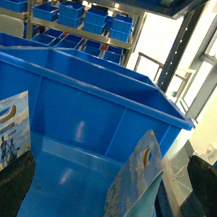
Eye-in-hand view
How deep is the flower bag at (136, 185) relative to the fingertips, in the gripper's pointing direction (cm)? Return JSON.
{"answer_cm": 9.0}
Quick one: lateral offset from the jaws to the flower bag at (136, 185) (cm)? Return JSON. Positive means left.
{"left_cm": -4.3}
